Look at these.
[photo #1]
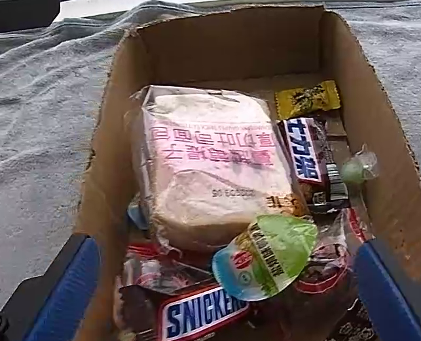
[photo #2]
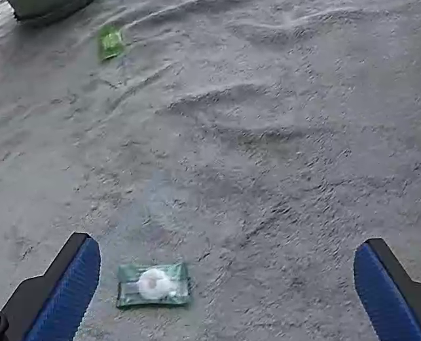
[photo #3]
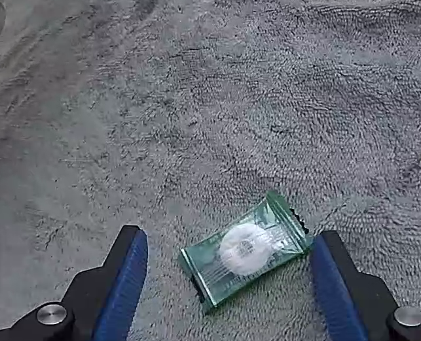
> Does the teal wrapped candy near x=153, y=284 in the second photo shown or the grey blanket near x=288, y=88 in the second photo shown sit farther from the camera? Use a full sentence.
Of the teal wrapped candy near x=153, y=284 in the second photo shown and the grey blanket near x=288, y=88 in the second photo shown, the one sitting further away is the grey blanket.
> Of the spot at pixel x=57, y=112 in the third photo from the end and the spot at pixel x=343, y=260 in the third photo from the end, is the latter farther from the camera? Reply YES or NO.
NO
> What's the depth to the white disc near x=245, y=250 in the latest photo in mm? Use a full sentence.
The range from the camera to the white disc near x=245, y=250 in the latest photo is 135 mm.
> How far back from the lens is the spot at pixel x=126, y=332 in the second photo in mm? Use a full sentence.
Seen from the camera, the spot at pixel x=126, y=332 in the second photo lies at a depth of 207 mm.
